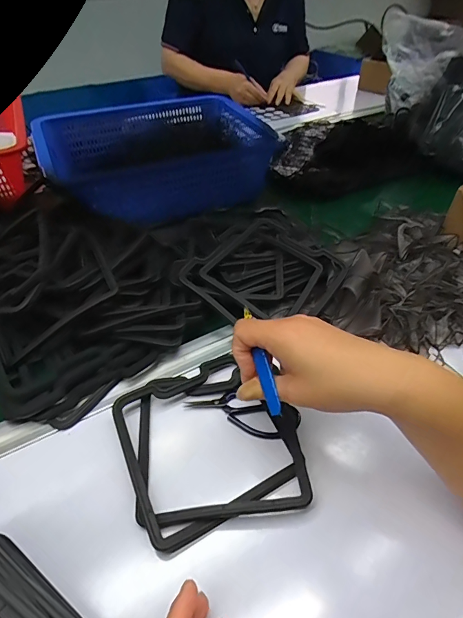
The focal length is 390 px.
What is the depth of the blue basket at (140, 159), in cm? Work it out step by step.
Edge pixels: (44, 174), (282, 143)
Actual span ≈ 46.0 cm
Apparent span = √((282 - 44)² + (174 - 143)²) = 240 px
Distance from the camera = focal length × actual span / apparent span = 390 × 46.0 / 240 = 74.8 cm
